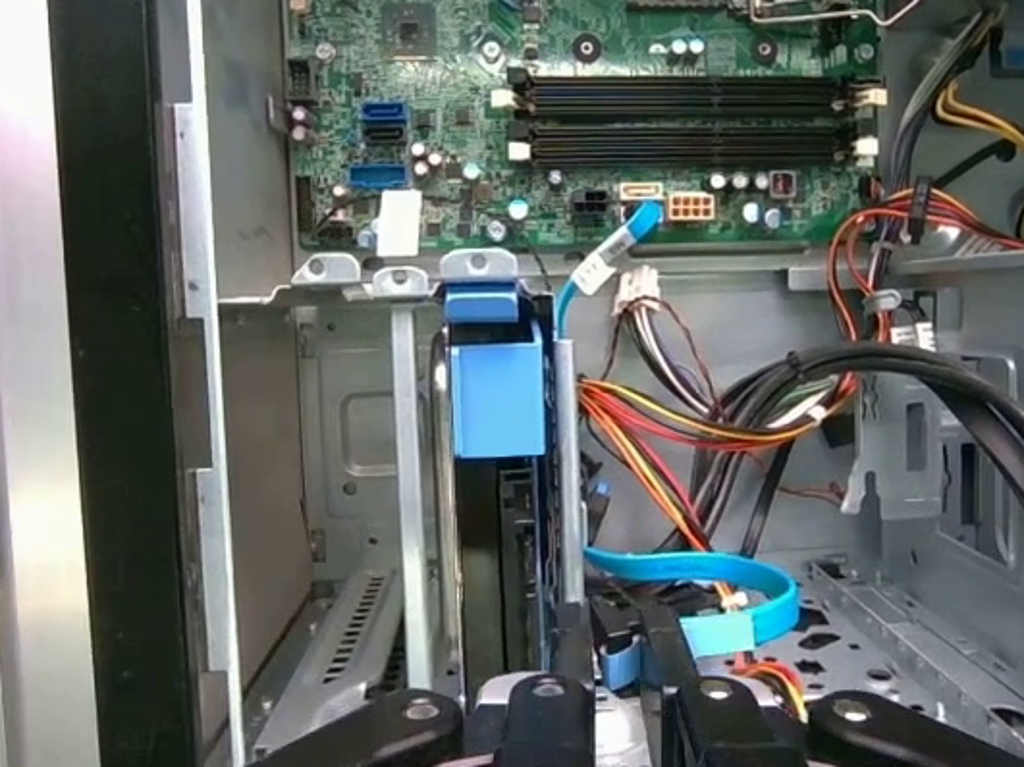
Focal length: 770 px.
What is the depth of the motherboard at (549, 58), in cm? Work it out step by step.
Physical size ~ 24.1 cm
Endpoints: (287, 61), (875, 55)
Apparent size = sqrt((875 - 287)**2 + (61 - 55)**2) = 588 px
Depth = focal length * physical size / apparent size = 770 * 24.1 / 588 = 31.6 cm
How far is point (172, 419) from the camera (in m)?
0.15
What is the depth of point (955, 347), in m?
0.28
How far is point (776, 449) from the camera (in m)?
0.34
